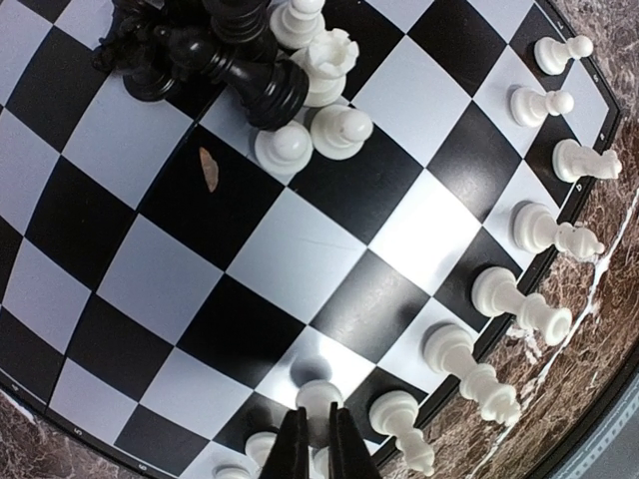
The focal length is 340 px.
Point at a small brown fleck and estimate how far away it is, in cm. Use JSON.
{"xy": [210, 165], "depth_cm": 9.3}
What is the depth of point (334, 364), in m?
0.114
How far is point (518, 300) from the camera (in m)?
0.101
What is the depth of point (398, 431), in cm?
11.0
